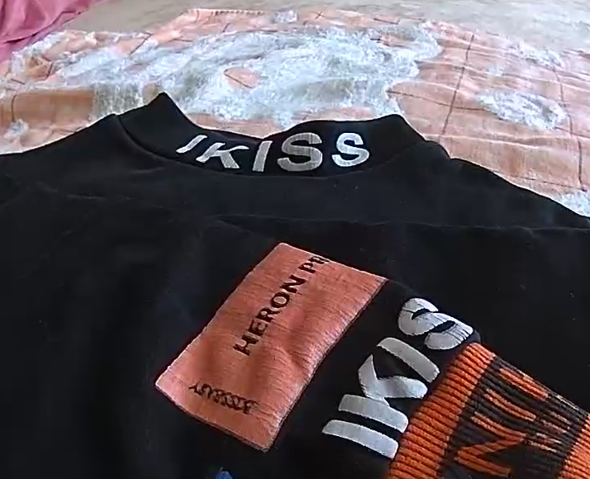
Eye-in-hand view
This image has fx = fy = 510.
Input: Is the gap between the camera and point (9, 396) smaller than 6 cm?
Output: no
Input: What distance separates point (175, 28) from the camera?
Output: 50.2 cm
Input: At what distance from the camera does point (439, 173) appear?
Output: 22.1 cm
